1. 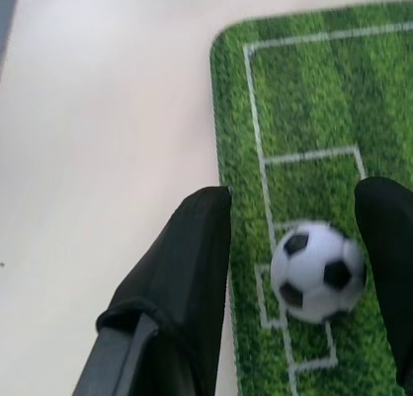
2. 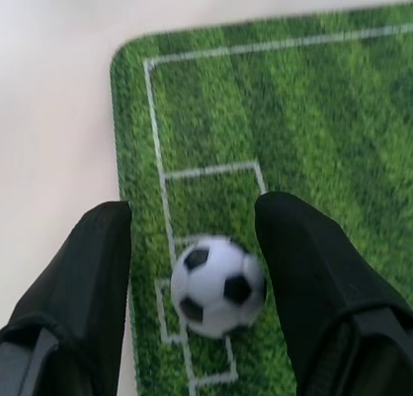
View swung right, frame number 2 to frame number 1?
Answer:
no
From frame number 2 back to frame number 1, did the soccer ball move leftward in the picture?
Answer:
no
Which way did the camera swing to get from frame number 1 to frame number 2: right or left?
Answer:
right
